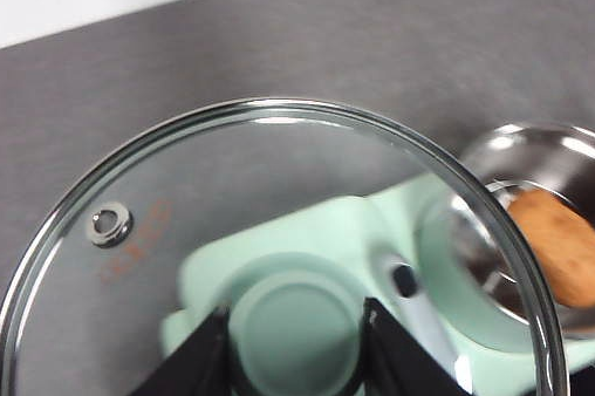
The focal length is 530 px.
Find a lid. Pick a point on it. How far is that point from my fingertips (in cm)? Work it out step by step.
Where the fingertips would meet: pixel (301, 320), depth ~ 12.3 cm
Lid: pixel (292, 233), depth ~ 40.7 cm
Forward = object depth - fingertip depth = 40.7 - 12.3 = 28.4 cm
Right of the fingertips ~ -0.5 cm
Down from the fingertips ~ 0.2 cm
Distance = sqrt(forward**2 + right**2 + down**2) = sqrt(28.4**2 + (-0.5)**2 + 0.2**2) = 28.4 cm
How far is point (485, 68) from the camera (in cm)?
58.7
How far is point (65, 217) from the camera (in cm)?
15.2
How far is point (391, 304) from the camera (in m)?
0.343
